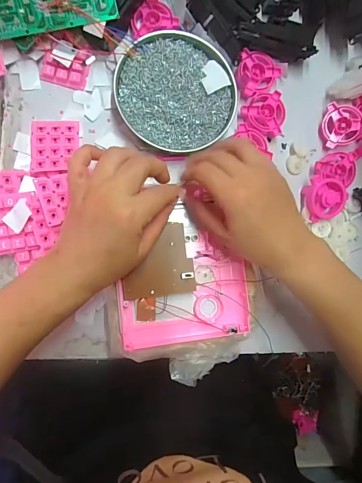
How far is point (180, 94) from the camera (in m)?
0.346
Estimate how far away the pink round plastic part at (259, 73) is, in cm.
37.3
